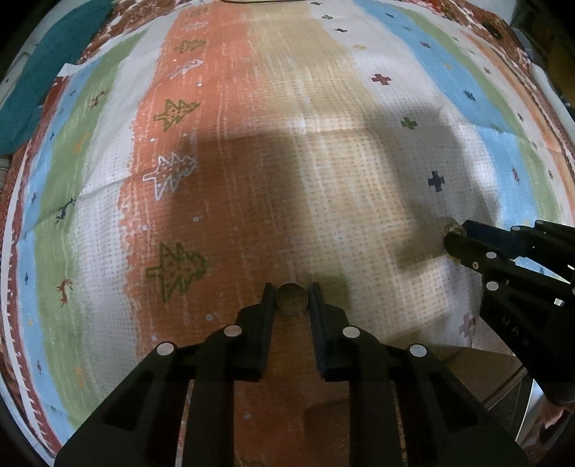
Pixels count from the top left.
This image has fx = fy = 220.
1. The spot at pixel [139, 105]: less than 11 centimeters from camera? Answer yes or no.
no
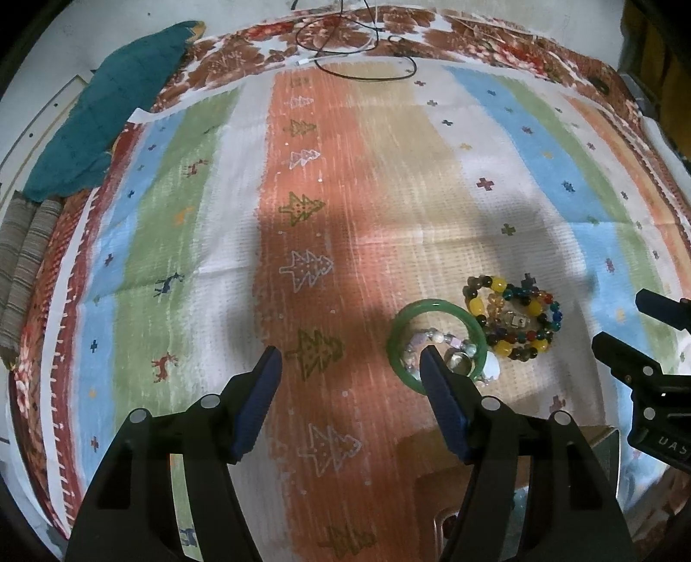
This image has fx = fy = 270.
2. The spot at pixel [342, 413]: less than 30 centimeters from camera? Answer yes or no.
yes
